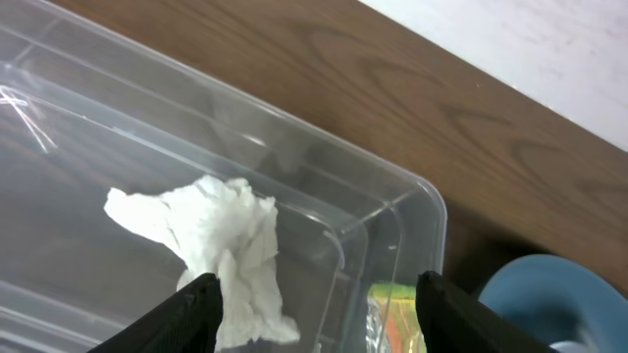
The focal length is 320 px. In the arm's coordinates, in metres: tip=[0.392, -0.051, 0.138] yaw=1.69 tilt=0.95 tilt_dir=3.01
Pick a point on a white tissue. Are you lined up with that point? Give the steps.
White tissue: pixel (208, 219)
Going straight down, the gripper lands at: (252, 310)
Offset right in the picture ≈ -0.034 m
Offset up in the picture ≈ 0.052 m
Picture right, in the arm's axes = (cos(yaw), sin(yaw)) = (cos(1.69), sin(1.69)) = (-0.119, 0.993)
Picture up, in the arm's axes = (-sin(yaw), cos(yaw)) = (-0.993, -0.119)
Move = offset right × picture right + offset up × picture up = -0.034 × (-0.119, 0.993) + 0.052 × (-0.993, -0.119) = (-0.048, -0.040) m
New position = tip + move = (0.392, -0.051) + (-0.048, -0.040) = (0.344, -0.091) m
Distance to move = √((-0.048)² + (-0.040)²) = 0.062 m
Lined up (within 0.02 m)? 0.062 ≥ 0.02, so no
